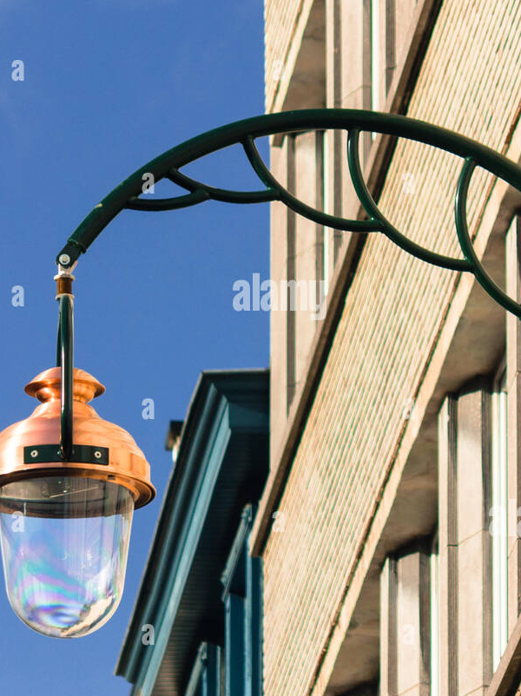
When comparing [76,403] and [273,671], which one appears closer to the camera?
[76,403]

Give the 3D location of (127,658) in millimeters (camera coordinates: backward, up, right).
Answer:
(-60514, -3686, -1583)

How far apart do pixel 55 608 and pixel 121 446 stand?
2.76 ft

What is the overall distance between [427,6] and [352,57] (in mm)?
6587

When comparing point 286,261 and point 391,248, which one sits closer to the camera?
point 391,248

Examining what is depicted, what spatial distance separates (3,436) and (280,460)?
69.0ft

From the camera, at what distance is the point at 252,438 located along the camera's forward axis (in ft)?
148

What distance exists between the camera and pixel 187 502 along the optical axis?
4966cm

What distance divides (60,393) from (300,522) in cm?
1957

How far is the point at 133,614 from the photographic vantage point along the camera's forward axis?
58.4 m

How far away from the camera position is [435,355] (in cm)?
2722

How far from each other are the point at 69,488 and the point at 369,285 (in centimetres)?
1531

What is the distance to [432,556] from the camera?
29811 mm

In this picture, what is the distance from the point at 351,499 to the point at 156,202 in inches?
636

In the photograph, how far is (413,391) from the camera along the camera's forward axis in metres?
28.4

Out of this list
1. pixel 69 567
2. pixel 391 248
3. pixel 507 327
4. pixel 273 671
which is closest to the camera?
pixel 69 567

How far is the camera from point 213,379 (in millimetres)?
44252

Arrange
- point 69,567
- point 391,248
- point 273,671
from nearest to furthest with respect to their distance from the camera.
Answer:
1. point 69,567
2. point 391,248
3. point 273,671

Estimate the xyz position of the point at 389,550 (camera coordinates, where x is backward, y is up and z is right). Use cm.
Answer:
(-3028, -120, 77)

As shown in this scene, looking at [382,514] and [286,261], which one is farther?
[286,261]

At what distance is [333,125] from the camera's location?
52.1ft

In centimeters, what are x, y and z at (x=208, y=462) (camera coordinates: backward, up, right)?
(-4704, -105, -48)

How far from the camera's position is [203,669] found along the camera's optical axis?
54.2 m
